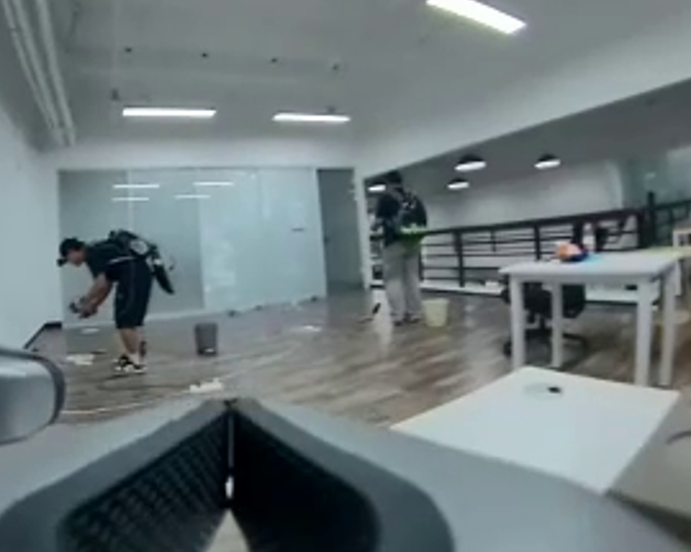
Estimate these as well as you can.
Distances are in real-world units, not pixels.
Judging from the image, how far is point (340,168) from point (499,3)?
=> 3.36 metres
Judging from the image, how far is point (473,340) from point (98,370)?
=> 3.33 metres
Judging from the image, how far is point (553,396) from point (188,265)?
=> 5.45 metres
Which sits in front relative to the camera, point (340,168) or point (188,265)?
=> point (188,265)
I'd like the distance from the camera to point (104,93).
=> 4.37 metres
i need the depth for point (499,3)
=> 3.91 metres
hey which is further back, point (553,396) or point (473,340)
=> point (473,340)
